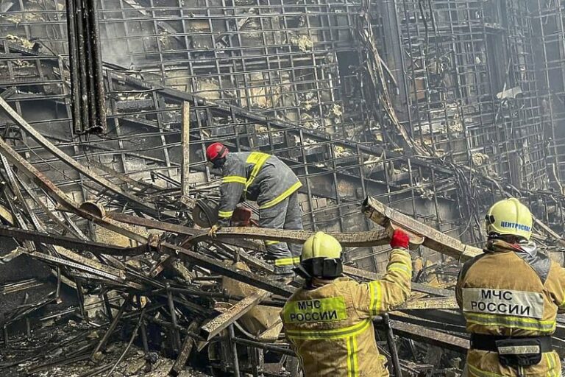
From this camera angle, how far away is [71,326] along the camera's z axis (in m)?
6.56

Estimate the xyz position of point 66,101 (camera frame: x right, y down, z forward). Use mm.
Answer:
(-3732, -1494, 9023)

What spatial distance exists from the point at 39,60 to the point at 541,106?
1636cm

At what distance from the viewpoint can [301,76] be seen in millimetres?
13383

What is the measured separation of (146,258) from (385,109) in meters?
8.67

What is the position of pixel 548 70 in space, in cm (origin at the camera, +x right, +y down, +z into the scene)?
(950, -422, 1864)

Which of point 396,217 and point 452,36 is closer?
point 396,217

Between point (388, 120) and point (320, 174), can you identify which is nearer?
point (320, 174)

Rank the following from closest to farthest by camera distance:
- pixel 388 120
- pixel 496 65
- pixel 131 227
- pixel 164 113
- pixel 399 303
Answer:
pixel 399 303
pixel 131 227
pixel 164 113
pixel 388 120
pixel 496 65

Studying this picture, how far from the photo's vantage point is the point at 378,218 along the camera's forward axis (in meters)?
3.16

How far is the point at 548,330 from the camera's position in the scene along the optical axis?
8.74ft

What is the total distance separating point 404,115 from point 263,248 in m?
9.92

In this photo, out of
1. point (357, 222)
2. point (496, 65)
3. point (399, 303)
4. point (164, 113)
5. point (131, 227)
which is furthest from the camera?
point (496, 65)

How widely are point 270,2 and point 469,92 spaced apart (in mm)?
6967

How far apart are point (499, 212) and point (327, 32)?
11.8 metres

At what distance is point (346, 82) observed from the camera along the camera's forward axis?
14039 millimetres

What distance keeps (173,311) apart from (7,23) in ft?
25.6

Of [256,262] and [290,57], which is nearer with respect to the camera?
[256,262]

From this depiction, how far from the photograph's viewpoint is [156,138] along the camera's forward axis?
9.84m

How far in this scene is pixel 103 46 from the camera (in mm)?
11117

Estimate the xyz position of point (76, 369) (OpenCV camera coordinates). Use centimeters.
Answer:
(-215, 188, 545)

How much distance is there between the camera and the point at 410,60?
1462 cm

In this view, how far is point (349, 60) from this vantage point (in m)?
14.2
